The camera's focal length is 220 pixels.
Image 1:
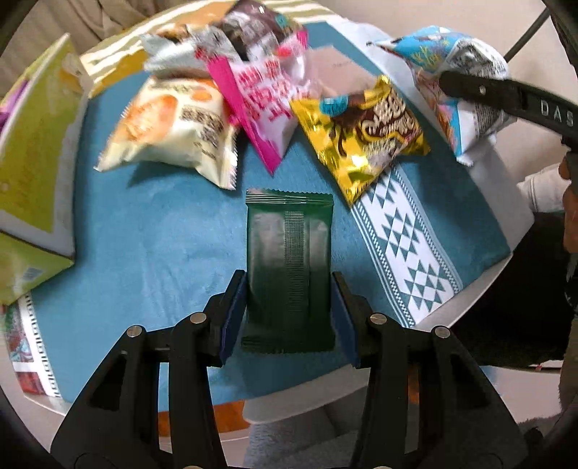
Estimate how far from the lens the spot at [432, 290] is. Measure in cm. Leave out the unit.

15.1

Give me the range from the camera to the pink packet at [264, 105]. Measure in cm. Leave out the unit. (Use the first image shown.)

14.9

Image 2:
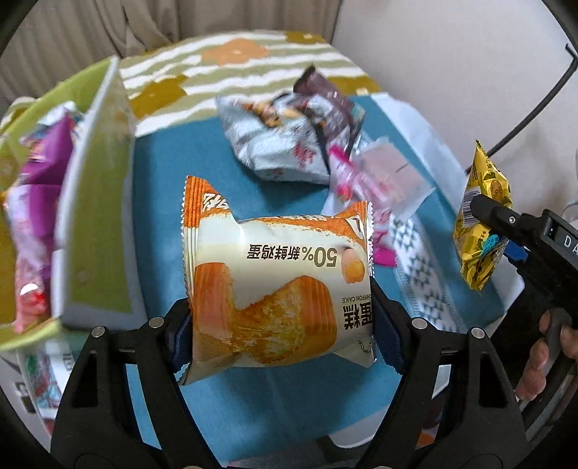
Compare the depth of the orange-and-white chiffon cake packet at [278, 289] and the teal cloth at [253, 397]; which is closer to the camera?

orange-and-white chiffon cake packet

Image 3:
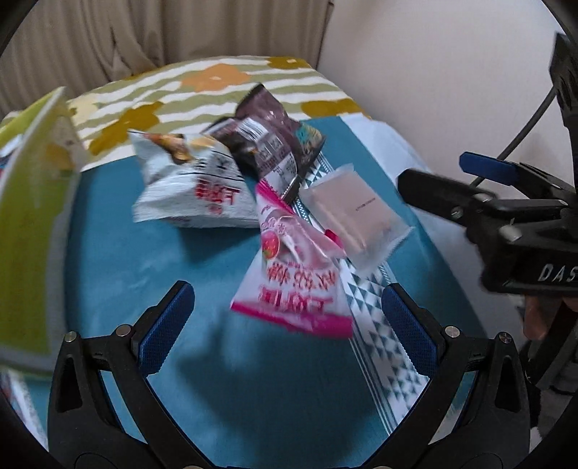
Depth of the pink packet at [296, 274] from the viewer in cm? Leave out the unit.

14.5

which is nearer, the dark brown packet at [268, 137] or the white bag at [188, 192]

white bag

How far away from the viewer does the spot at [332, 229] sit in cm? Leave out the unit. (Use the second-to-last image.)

9.7

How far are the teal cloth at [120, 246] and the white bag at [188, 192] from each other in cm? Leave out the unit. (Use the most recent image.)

11.3

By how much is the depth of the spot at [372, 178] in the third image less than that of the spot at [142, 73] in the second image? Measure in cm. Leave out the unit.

35.0

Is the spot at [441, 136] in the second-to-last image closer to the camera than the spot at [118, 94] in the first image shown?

no

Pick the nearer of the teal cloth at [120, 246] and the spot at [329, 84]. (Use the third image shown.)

teal cloth at [120, 246]

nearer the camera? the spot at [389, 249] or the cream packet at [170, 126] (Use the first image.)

cream packet at [170, 126]

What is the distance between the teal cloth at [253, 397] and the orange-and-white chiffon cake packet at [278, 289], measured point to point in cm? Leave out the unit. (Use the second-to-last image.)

14.5

